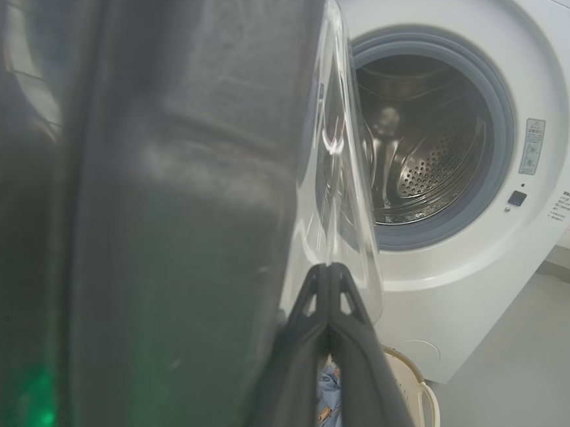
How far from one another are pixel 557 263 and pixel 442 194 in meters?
1.212

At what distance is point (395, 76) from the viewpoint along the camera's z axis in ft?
1.463

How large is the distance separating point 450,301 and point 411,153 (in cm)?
28.3

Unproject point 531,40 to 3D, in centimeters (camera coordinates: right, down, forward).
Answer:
(31.2, -22.4, 37.5)

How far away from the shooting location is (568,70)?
36.5 centimetres

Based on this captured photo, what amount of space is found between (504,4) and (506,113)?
13.3 centimetres

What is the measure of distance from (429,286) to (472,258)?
0.294ft

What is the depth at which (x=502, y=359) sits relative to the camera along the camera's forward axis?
0.768 metres

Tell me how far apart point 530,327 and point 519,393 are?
326 millimetres

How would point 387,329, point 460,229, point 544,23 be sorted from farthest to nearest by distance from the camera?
1. point 387,329
2. point 460,229
3. point 544,23

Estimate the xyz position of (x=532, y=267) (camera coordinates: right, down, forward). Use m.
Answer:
(0.419, 0.090, 0.482)

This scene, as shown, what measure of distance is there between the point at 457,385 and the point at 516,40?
707 mm

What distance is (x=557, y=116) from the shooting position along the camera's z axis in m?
0.399

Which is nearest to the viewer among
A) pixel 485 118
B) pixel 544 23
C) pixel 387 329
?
pixel 544 23

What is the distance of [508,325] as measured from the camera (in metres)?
0.902

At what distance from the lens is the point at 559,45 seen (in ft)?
1.176

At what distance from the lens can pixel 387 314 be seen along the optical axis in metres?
0.585

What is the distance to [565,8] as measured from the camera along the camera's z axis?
34.3cm

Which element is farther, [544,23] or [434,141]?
[434,141]

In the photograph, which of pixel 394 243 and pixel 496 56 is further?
pixel 394 243

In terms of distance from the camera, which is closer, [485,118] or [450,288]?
[485,118]

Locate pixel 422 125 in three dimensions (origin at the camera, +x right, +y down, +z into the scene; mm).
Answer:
(207, -134, 471)

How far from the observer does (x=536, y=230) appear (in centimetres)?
45.6
